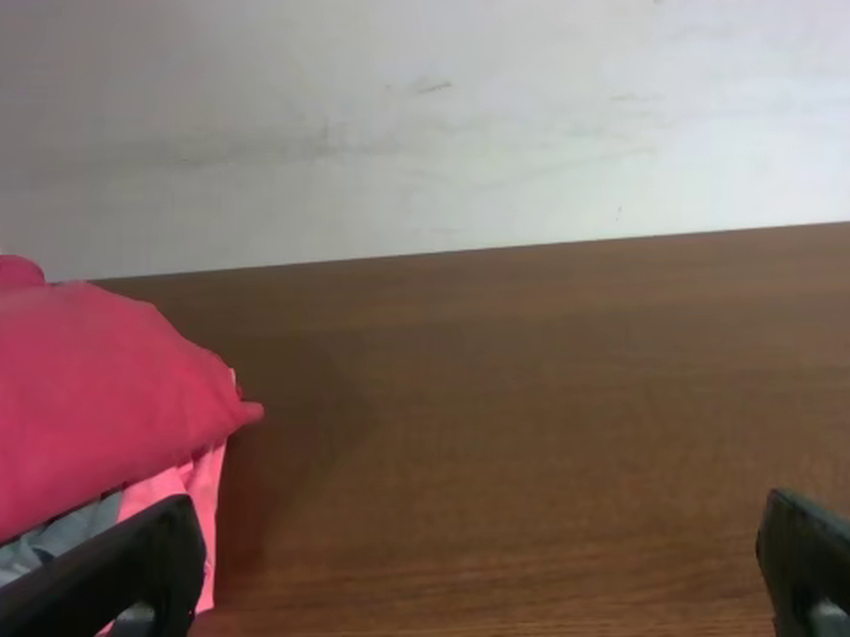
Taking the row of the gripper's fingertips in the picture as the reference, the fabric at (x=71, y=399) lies above it.
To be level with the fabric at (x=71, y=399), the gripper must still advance 12.8 centimeters.
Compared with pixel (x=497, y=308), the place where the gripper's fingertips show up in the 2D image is lower.
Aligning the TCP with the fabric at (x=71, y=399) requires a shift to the left.
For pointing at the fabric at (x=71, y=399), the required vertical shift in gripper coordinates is down.
